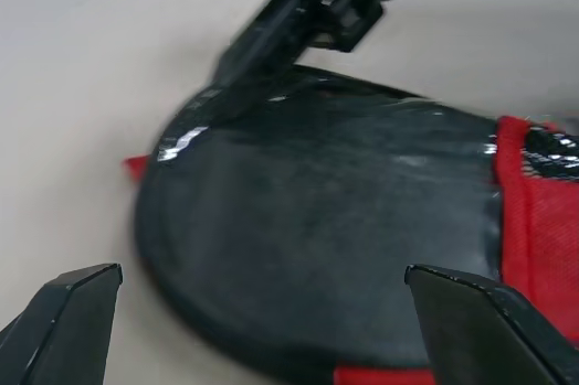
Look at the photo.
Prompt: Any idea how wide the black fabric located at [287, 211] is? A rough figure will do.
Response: 0.16 m

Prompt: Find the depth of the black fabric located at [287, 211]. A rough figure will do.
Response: 0.19 m

